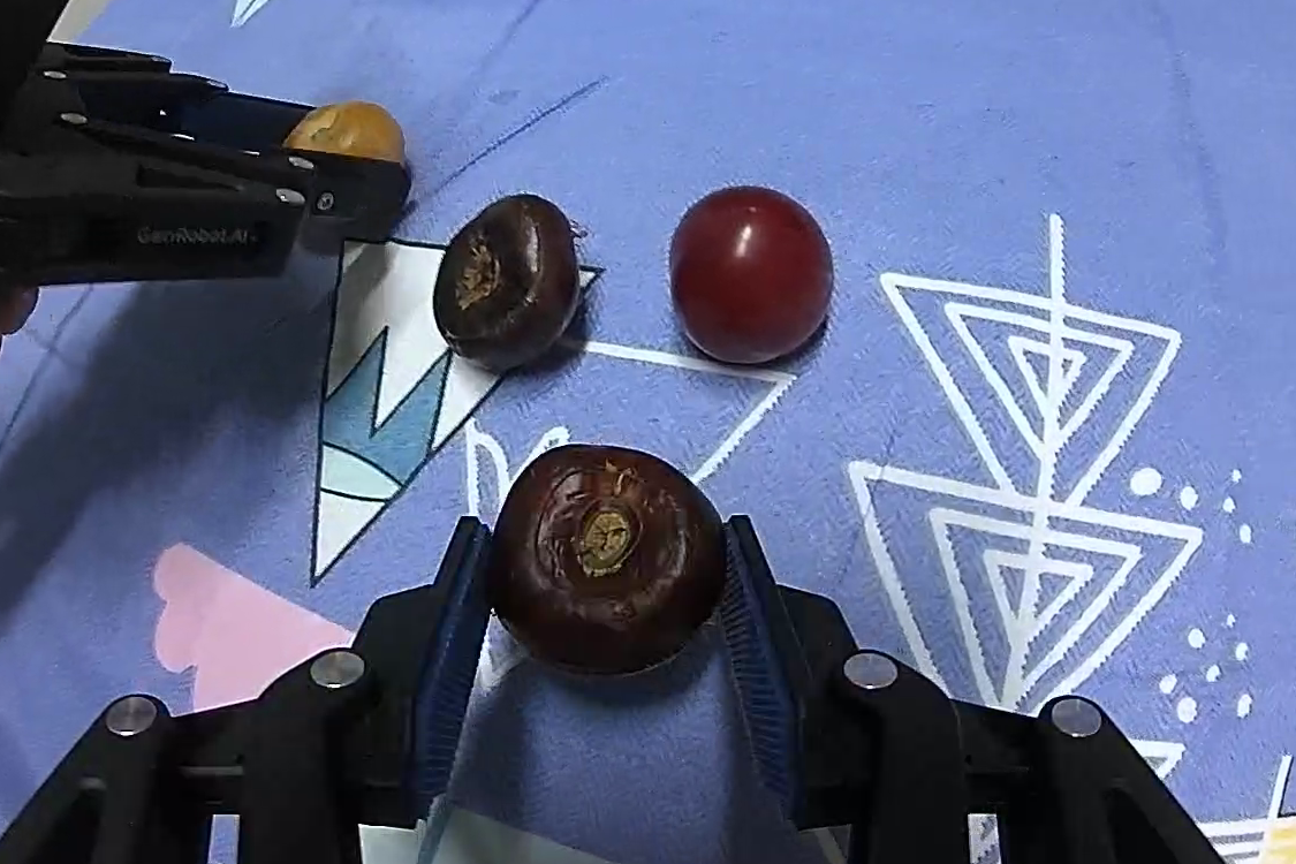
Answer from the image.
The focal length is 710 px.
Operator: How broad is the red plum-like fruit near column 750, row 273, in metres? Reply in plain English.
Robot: The width of the red plum-like fruit near column 750, row 273 is 0.037 m.
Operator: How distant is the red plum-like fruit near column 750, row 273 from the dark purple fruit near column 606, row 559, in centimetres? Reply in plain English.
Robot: distance from the dark purple fruit near column 606, row 559 to the red plum-like fruit near column 750, row 273 is roughly 6.9 cm
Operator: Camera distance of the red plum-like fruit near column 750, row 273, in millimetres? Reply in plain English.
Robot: In camera coordinates, the red plum-like fruit near column 750, row 273 has a depth of 147 mm.
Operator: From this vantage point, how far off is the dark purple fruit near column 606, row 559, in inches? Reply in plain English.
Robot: The range from the camera to the dark purple fruit near column 606, row 559 is 4.3 in.
